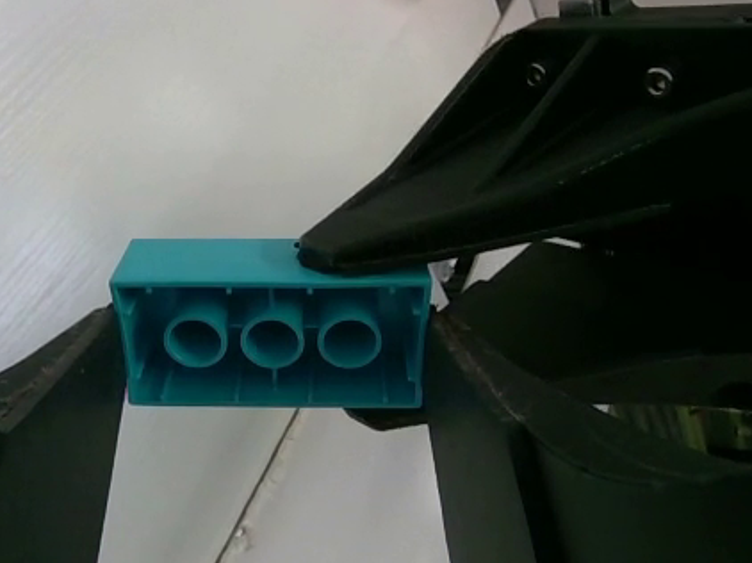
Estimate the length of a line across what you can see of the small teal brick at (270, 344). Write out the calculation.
Actual size: about 3.6 cm
Endpoints: (270, 239), (270, 405)
Apparent size = 405 - 239 = 166 px
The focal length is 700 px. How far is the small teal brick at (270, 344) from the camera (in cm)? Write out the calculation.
Depth = focal length * actual size / apparent size = 700 * 3.6 / 166 = 15.2 cm
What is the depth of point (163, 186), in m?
0.388
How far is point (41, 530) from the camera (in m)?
0.096
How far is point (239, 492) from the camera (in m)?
0.427
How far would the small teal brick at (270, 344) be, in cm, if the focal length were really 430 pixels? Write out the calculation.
Depth = focal length * actual size / apparent size = 430 * 3.6 / 166 = 9.3 cm
